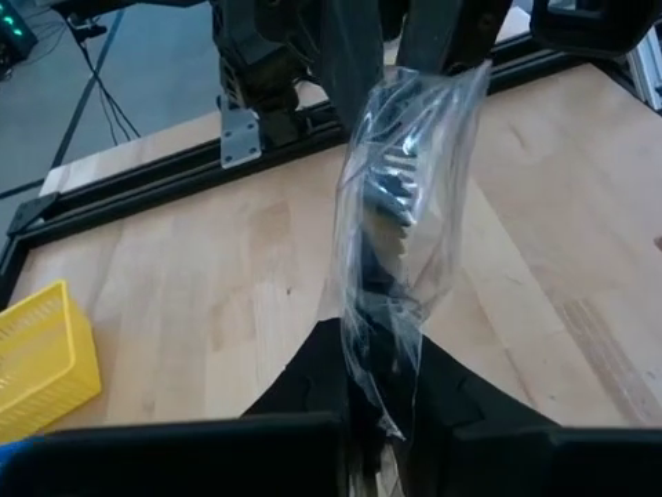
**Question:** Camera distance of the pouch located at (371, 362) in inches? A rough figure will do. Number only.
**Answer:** 3

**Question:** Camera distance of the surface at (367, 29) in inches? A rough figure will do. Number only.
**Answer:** 4

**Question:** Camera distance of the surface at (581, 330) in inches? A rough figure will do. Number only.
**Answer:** 13

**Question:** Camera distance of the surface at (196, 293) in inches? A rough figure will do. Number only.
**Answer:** 17

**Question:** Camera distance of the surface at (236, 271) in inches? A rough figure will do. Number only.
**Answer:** 17

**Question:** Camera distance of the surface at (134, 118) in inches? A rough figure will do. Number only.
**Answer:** 101

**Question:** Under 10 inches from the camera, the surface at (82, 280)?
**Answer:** no

